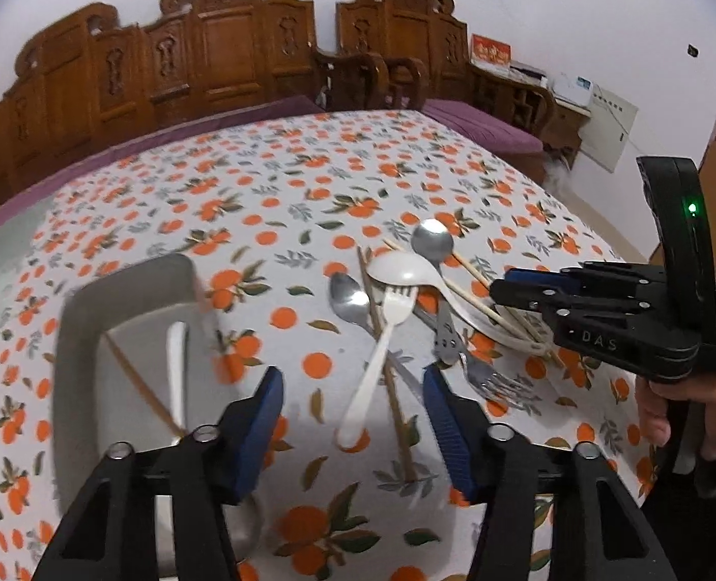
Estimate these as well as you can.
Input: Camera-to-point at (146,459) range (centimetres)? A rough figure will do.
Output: 6cm
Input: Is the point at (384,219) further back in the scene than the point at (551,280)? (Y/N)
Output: Y
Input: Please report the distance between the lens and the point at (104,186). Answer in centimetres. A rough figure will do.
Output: 39cm
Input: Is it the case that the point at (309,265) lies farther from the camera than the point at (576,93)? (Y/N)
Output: N
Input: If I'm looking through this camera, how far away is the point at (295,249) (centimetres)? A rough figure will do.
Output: 30cm
